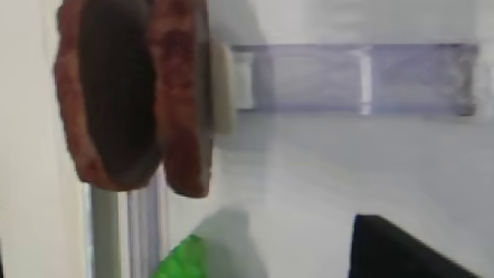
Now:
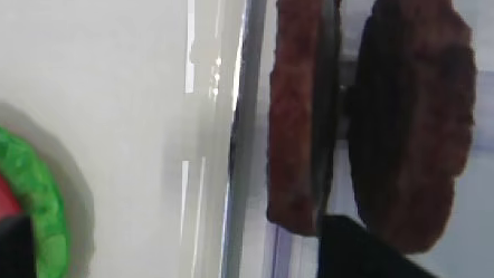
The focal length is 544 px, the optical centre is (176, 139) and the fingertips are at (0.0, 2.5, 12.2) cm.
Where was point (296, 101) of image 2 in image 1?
[68, 83]
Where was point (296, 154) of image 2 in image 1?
[76, 125]
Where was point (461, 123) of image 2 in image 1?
[185, 88]
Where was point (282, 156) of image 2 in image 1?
[70, 128]
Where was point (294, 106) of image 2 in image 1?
[68, 87]
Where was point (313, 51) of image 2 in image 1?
[76, 44]
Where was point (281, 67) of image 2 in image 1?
[59, 59]
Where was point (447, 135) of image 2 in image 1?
[175, 98]
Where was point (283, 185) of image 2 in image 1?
[76, 151]
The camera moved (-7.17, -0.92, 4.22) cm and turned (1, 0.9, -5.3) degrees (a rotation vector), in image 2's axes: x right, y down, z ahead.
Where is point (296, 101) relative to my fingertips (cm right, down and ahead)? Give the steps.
In image 1: (68, 83)
Lens distortion: small
With the camera's turn undone = (68, 83) rotated by (-1, -0.9, 5.3) degrees = (65, 82)
Parallax in x = 65 - 296 = -231 px
Pixels from centre = 65 - 176 = -111 px
Depth = (focal length * move right - pixels from centre * move ahead) / parallax = (544 * (-7.17) - (-111) * 4.22) / (-231) = (-3900.48 - (-468.42)) / (-231) = -3432.06 / (-231) = 14.9 cm
Right of the camera = (x - centre x) * depth / focal length = (296 - 176) * 14.9 / 544 = 3.3 cm
Down from the camera = (y - centre y) * depth / focal length = (101 - 139) * 14.9 / 544 = -1.0 cm
From the fingertips = (right, down, depth) - fingertips = (3.3, -1.0, 14.9) - (0.0, 2.5, 12.2) = (3.3, -3.5, 2.7) cm
Between the fingers? no
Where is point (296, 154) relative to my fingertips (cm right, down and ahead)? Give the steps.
In image 1: (76, 125)
Lens distortion: small
With the camera's turn undone = (76, 125) rotated by (-1, -0.9, 5.3) degrees = (68, 125)
Parallax in x = 68 - 296 = -228 px
Pixels from centre = 68 - 176 = -108 px
Depth = (focal length * move right - pixels from centre * move ahead) / parallax = (544 * (-7.17) - (-108) * 4.22) / (-228) = (-3900.48 - (-455.76)) / (-228) = -3444.72 / (-228) = 15.1 cm
Right of the camera = (x - centre x) * depth / focal length = (296 - 176) * 15.1 / 544 = 3.3 cm
Down from the camera = (y - centre y) * depth / focal length = (154 - 139) * 15.1 / 544 = 0.4 cm
From the fingertips = (right, down, depth) - fingertips = (3.3, 0.4, 15.1) - (0.0, 2.5, 12.2) = (3.3, -2.1, 2.9) cm
Between the fingers? no
